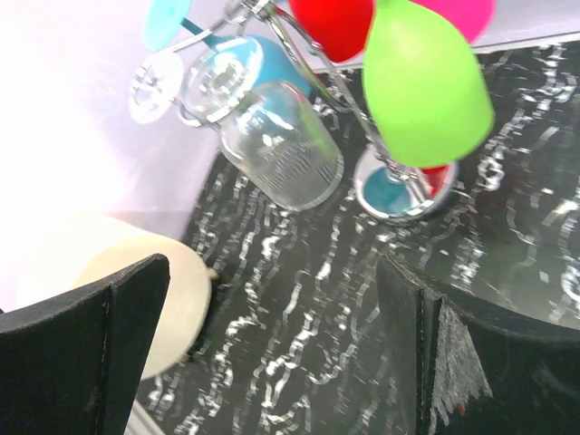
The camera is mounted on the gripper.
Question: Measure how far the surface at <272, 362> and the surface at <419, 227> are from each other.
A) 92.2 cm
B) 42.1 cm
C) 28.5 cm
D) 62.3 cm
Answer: C

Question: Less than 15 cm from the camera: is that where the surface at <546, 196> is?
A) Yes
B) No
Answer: B

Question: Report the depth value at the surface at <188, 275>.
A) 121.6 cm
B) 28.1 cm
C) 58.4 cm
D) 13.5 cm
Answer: C

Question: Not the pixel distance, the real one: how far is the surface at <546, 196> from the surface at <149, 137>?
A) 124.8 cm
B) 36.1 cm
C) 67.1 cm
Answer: C

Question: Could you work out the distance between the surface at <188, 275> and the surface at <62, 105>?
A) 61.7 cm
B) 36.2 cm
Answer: B

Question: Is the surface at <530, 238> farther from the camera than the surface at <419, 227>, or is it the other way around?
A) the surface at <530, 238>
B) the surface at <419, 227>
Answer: B

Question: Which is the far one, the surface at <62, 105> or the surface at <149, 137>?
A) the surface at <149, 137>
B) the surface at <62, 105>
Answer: A

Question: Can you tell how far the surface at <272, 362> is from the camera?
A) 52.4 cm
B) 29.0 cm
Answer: A

